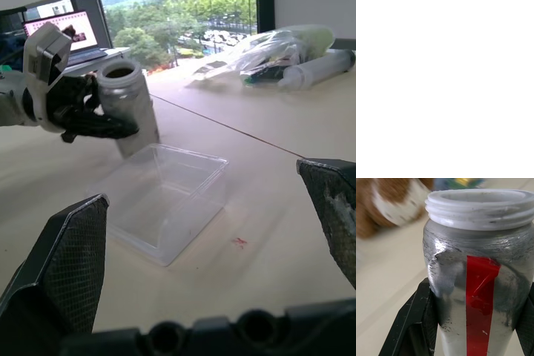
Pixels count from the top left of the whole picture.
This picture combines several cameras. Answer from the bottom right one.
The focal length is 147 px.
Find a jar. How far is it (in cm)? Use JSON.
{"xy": [479, 282], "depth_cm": 5.7}
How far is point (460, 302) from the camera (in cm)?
6.2
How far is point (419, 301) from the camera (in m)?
0.065
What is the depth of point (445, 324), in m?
0.074
